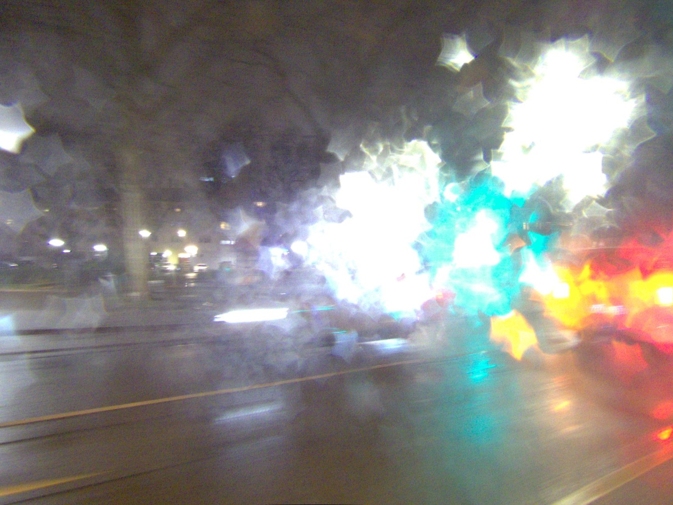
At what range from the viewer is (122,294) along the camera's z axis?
46.9 ft

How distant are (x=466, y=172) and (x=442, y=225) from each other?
216 centimetres

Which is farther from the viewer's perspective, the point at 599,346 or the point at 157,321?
the point at 157,321

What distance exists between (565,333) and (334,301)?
454cm

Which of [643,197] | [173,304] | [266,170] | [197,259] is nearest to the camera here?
[173,304]

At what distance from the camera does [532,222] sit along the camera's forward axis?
35.9 metres

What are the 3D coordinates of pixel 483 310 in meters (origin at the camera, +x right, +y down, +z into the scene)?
(4.69, 1.79, 13.54)

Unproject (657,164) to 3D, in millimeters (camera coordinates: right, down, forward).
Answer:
(43222, -11377, 58484)

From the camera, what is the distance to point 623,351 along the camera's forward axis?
23.4ft

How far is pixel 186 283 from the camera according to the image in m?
20.2

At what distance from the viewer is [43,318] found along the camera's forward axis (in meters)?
9.71

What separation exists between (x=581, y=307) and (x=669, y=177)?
212 ft

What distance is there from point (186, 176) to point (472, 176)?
13.8 m

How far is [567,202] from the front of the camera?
74.2 m

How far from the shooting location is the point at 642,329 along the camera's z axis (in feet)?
23.0

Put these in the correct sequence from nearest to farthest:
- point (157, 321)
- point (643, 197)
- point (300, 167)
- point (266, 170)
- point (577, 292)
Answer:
point (577, 292), point (157, 321), point (300, 167), point (266, 170), point (643, 197)

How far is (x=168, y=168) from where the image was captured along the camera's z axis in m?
20.2

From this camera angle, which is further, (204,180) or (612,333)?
(204,180)

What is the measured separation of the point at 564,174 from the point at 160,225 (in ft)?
241

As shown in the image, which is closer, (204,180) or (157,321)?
(157,321)

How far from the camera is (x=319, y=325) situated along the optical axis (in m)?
6.66

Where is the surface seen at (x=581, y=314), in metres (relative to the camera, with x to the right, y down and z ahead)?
(4.43, 1.08, 7.78)

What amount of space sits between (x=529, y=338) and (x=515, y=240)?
101 ft
